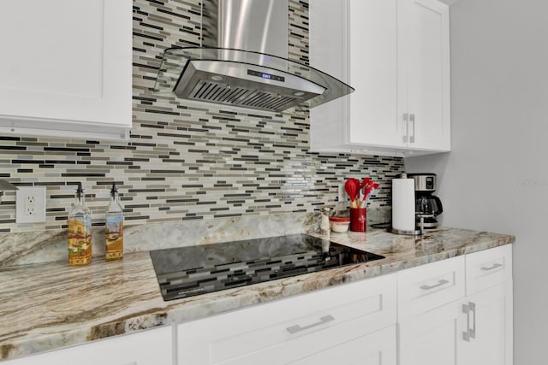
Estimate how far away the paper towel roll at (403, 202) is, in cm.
168.8
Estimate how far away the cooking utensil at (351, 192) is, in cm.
177.6
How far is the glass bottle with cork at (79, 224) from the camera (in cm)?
104.8
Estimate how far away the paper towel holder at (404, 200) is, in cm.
166.1
